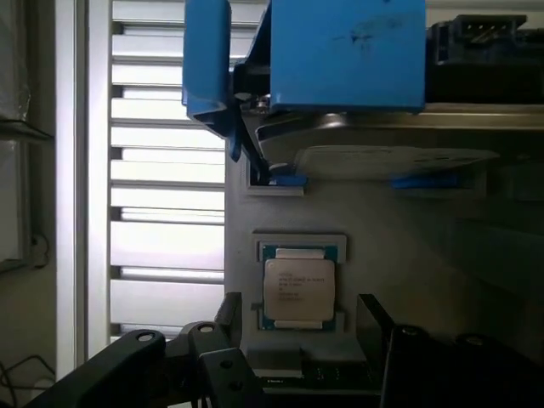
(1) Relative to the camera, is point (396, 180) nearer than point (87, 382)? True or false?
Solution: false
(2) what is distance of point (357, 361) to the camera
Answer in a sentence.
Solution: The picture puts point (357, 361) at a depth of 8.5 in.
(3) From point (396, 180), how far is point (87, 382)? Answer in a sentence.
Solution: The straight-line distance between point (396, 180) and point (87, 382) is 7.2 in.
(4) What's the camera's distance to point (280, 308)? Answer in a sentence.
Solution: Point (280, 308) sits 7.9 in from the camera.
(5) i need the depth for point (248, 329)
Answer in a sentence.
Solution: The z-distance from the camera to point (248, 329) is 8.4 in.
